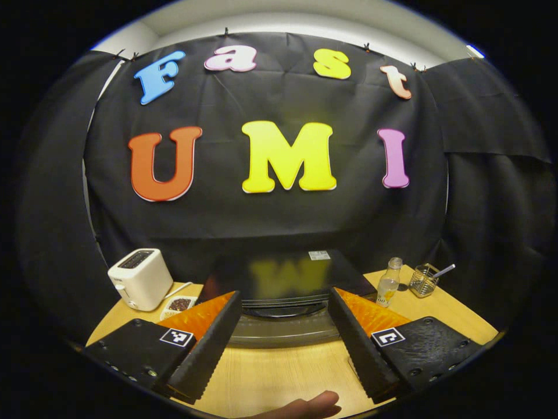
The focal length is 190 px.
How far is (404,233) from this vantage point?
67.1 centimetres

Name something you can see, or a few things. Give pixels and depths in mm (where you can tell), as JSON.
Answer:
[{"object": "pale wooden table", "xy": [278, 378]}, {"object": "glossy black electric oven", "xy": [284, 285], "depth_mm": 301}]

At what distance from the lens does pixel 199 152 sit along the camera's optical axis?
555mm

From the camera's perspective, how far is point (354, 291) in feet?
0.859

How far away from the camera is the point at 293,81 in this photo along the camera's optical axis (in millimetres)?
561

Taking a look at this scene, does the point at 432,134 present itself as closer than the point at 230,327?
No

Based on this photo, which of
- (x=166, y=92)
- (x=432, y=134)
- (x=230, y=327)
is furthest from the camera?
(x=432, y=134)

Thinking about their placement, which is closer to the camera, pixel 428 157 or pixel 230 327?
pixel 230 327

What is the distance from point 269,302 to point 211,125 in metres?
0.615

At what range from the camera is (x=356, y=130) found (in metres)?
0.598

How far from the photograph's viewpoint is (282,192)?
0.600m

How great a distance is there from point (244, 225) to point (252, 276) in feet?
0.906

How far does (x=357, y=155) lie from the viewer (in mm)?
610

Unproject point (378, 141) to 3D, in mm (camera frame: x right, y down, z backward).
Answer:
(378, -302, -598)

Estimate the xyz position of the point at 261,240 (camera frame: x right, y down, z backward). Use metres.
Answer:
(-0.057, 0.117, -0.606)

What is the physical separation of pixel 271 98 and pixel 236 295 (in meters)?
0.698

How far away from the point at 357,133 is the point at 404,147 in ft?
0.758

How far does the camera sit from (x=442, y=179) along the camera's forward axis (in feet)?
2.087
